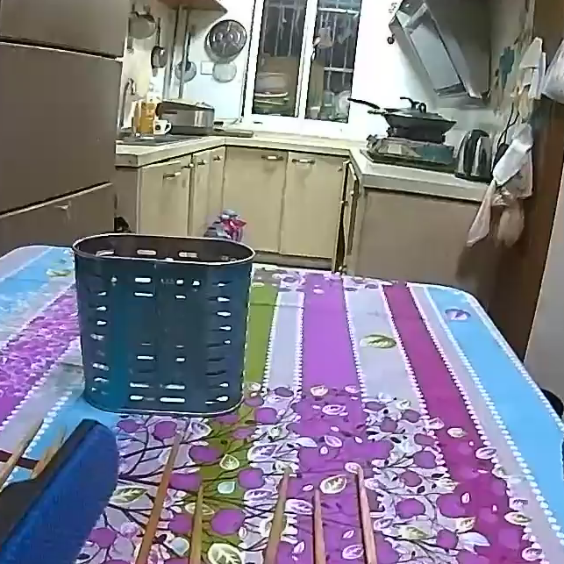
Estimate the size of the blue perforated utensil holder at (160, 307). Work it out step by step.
True size ≈ 15.6 cm
Edge pixels: (157, 412), (163, 236)
Size in the image = √((163 − 157)² + (412 − 236)²) = 176 px
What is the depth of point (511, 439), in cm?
46.7
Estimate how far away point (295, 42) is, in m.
3.582
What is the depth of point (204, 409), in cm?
44.9
